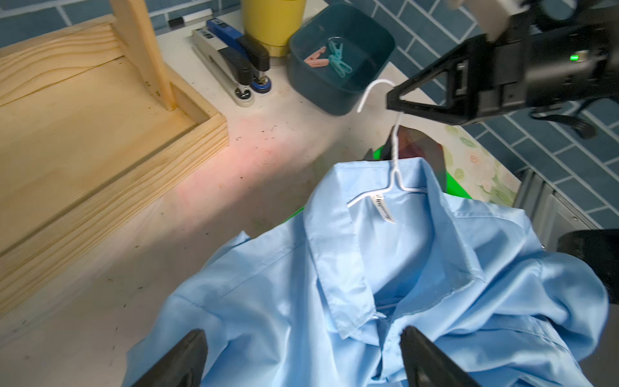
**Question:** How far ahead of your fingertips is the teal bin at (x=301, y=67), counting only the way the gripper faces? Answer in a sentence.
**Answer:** Along where the gripper points, the separation between its tips and the teal bin at (x=301, y=67) is 37.1 cm.

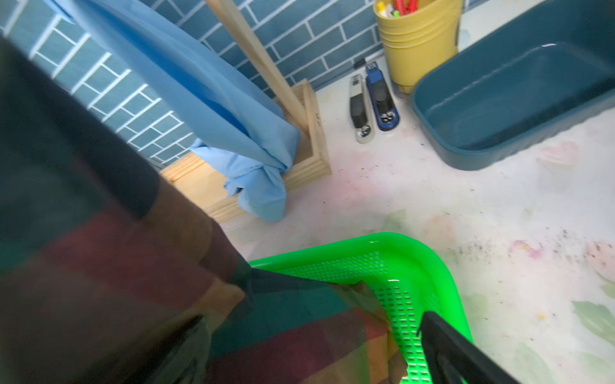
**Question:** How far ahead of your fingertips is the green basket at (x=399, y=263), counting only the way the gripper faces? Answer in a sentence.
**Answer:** Along where the gripper points, the separation between its tips and the green basket at (x=399, y=263) is 15.4 cm.

